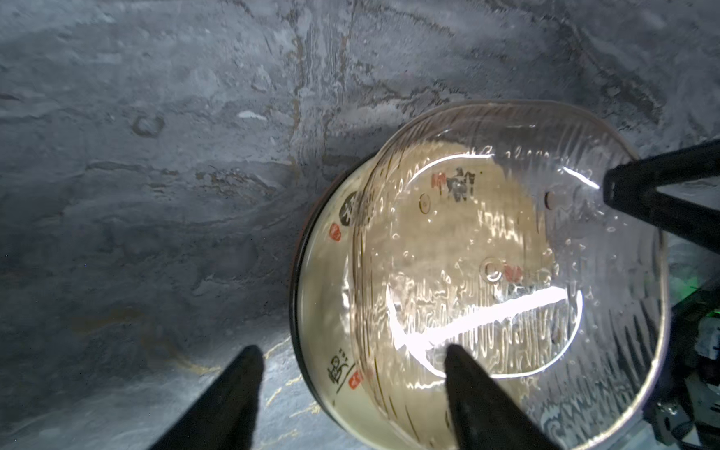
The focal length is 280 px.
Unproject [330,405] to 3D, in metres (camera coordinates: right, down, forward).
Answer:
(-0.014, 0.076, 0.131)

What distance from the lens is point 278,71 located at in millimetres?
157

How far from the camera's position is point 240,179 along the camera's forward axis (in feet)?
0.498

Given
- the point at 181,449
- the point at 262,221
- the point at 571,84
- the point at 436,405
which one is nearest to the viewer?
the point at 181,449

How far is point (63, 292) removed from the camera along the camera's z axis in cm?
13.0

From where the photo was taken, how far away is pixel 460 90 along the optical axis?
0.194 m

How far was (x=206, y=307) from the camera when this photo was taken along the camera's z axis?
148 mm

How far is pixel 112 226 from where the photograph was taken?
13.5 centimetres

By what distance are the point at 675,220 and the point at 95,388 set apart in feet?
0.892

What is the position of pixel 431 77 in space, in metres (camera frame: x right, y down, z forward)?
(0.050, -0.096, 0.187)

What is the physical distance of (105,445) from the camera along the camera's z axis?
0.137 m

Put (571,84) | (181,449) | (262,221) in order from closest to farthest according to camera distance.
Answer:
(181,449) → (262,221) → (571,84)

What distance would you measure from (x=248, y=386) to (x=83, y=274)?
10.8 centimetres

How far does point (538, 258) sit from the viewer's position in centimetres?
14.9

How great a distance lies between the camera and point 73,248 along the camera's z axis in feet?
0.427

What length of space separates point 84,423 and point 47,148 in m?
0.123

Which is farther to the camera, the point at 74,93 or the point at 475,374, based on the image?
the point at 74,93

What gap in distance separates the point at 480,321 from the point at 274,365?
0.113 meters

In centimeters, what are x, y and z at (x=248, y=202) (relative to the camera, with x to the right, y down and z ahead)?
(-6.3, -1.3, 15.3)

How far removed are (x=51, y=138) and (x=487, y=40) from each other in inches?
10.67

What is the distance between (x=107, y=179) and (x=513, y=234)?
207 mm

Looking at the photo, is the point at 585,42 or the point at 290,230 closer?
the point at 290,230
